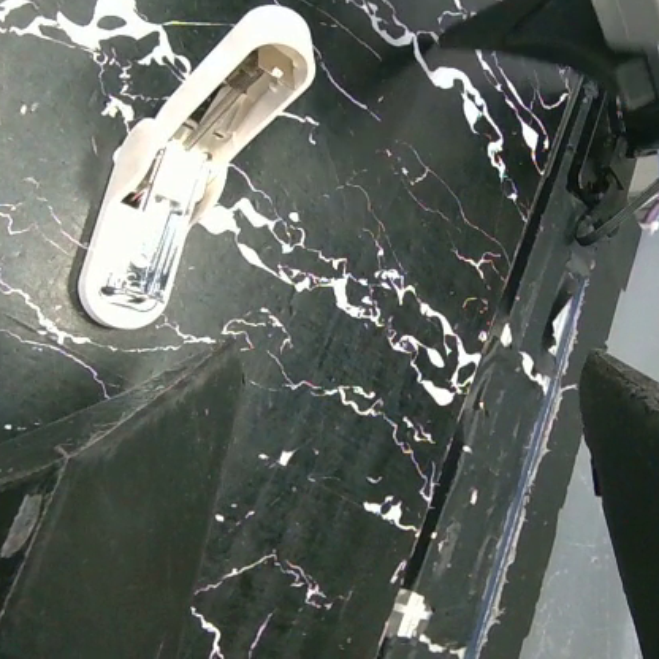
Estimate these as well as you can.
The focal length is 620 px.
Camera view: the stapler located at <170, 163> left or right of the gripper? Left.
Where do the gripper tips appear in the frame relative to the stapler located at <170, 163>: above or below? Below.
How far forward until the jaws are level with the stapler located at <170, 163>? 74 mm.
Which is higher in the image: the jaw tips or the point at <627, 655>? The jaw tips.
